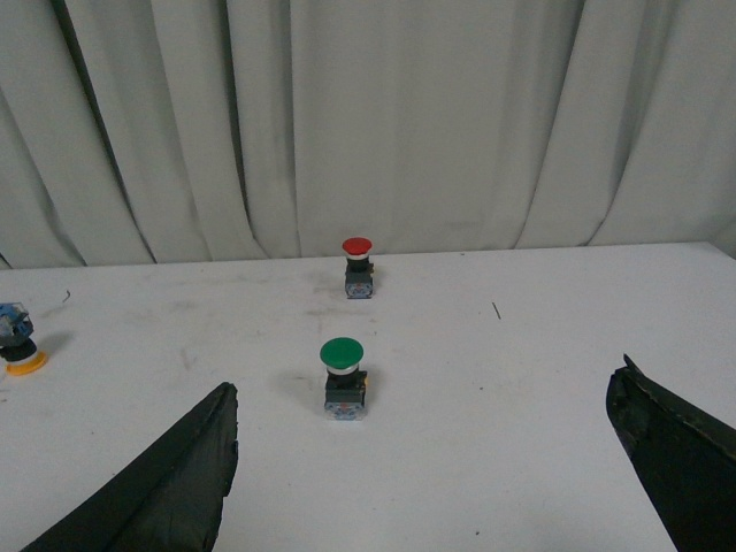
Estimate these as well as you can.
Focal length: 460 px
Right now, the round cap at pixel (340, 353) is 30.5 centimeters from the gripper tips.
